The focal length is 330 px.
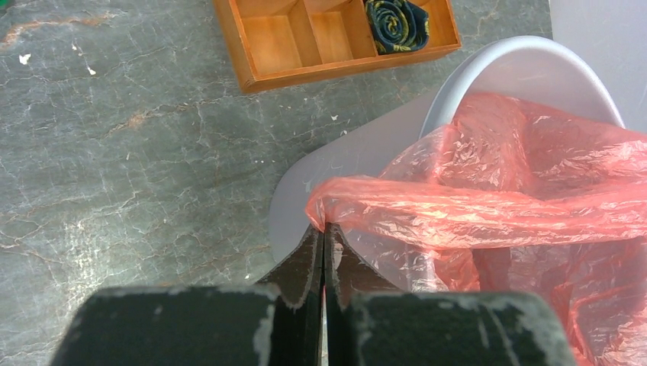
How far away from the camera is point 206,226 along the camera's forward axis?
1.150 ft

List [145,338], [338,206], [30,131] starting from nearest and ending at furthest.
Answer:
[145,338] < [338,206] < [30,131]

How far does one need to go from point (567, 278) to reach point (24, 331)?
0.428 metres

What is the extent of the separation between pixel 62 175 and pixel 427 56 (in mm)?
476

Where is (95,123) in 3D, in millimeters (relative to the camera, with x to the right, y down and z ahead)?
(-220, -57, 308)

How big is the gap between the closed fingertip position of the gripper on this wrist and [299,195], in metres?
0.178

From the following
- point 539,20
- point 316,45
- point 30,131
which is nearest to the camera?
point 30,131

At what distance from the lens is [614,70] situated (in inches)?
26.96

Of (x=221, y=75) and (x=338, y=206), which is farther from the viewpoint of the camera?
(x=221, y=75)

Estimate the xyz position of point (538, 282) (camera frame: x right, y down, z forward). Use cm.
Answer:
(15.3, 7.2, 23.9)

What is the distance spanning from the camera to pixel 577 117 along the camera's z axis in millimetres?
235

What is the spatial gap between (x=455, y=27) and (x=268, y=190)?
0.378 meters

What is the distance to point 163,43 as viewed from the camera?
342 millimetres

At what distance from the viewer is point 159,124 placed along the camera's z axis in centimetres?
33.4

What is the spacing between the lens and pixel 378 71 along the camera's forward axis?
18.99 inches

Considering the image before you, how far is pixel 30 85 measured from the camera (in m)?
0.287

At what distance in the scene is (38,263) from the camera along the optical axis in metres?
0.281

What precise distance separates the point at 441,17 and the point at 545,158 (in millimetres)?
361

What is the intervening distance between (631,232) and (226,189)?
1.094 feet

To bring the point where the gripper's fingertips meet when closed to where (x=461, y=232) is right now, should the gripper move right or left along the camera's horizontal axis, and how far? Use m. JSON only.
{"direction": "right", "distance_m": 0.057}

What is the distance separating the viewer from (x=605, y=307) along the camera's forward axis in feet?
0.701

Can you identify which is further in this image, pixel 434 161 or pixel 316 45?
pixel 316 45

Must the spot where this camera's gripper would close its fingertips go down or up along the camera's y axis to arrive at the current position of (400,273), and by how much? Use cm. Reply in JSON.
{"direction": "down", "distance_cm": 2.1}

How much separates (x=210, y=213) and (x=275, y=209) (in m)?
0.069

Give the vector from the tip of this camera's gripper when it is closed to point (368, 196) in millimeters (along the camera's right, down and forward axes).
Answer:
(17, -14, -20)

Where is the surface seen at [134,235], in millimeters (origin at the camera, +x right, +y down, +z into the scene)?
(-188, 50, 317)

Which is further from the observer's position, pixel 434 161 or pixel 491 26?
pixel 491 26
